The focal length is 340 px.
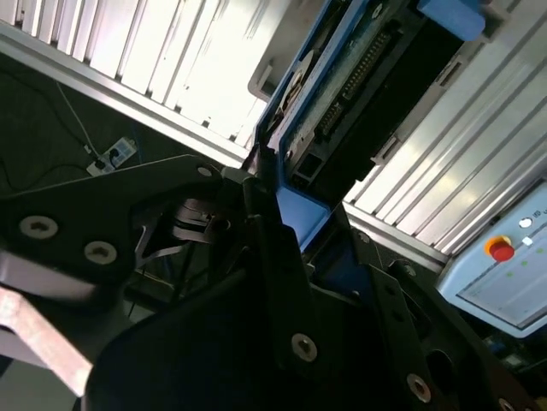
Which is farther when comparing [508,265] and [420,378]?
[508,265]

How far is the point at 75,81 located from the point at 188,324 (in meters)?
0.456

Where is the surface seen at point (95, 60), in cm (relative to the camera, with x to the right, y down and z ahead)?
(-21.5, -17.5, 40.9)

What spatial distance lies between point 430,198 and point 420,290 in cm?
43.2

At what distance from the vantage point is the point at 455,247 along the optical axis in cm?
54.2

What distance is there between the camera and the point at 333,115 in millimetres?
108

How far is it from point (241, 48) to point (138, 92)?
143 mm

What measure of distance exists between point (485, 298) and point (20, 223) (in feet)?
2.149

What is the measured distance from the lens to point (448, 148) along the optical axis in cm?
45.7

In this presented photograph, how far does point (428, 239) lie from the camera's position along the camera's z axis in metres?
0.535

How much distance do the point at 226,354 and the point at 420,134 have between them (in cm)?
45.3

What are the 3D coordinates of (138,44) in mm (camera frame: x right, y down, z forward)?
(-159, -189, 399)

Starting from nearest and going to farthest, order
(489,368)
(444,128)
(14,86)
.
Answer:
(489,368) < (444,128) < (14,86)

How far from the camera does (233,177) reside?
11.5 cm

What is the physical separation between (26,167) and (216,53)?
1.367 meters

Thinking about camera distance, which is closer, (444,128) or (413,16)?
(413,16)

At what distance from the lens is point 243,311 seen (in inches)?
2.92

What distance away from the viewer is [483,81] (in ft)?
1.350

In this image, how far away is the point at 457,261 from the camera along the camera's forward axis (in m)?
0.523

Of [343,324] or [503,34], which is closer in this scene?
[343,324]

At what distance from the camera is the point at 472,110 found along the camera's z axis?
43.0 centimetres

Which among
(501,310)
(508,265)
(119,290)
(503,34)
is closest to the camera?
(119,290)

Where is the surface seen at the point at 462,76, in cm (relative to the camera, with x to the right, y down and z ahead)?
(23.3, -15.5, 40.9)
